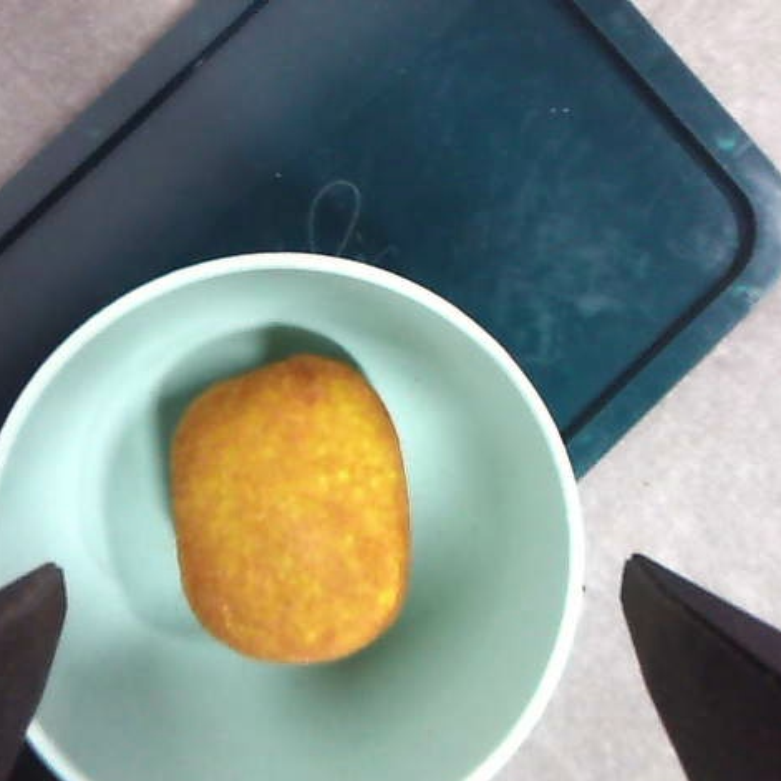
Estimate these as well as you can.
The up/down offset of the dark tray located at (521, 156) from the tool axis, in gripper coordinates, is 61 mm up.
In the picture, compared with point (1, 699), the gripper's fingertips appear higher.
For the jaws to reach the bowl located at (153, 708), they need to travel 47 mm left, 59 mm down and 36 mm forward.
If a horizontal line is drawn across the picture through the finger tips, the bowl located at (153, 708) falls below it.
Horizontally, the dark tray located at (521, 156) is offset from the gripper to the right.
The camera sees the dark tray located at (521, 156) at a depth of 213 mm.
